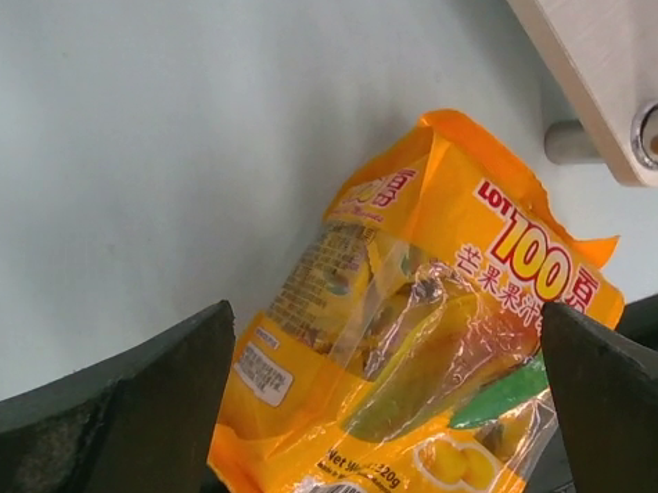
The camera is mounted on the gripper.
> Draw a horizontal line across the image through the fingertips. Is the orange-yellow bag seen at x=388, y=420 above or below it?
below
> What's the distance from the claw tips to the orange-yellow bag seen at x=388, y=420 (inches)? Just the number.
2.8
